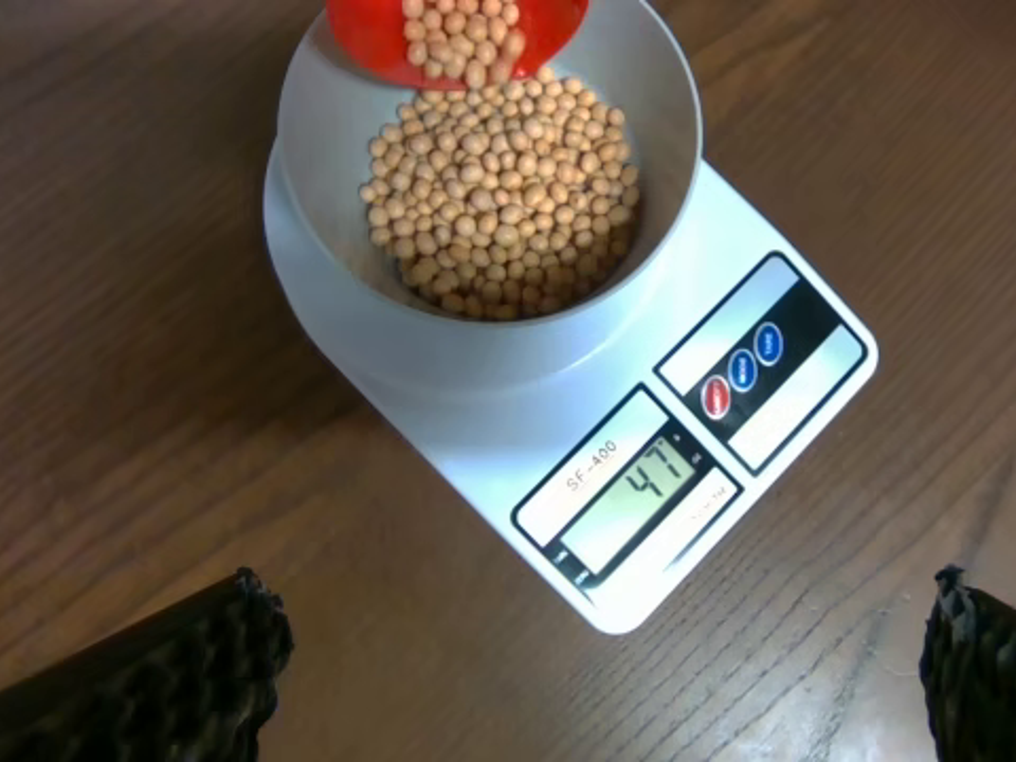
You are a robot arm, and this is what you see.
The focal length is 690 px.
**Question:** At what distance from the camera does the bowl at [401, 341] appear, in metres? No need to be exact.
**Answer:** 0.20 m.

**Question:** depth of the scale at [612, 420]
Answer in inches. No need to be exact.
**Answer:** 10 in.

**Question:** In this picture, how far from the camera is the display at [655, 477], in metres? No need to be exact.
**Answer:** 0.25 m.

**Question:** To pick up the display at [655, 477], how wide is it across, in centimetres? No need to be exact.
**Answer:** 2 cm.

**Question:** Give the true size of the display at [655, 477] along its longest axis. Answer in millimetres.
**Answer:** 51 mm.

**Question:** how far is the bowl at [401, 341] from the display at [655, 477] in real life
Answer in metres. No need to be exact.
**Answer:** 0.10 m.

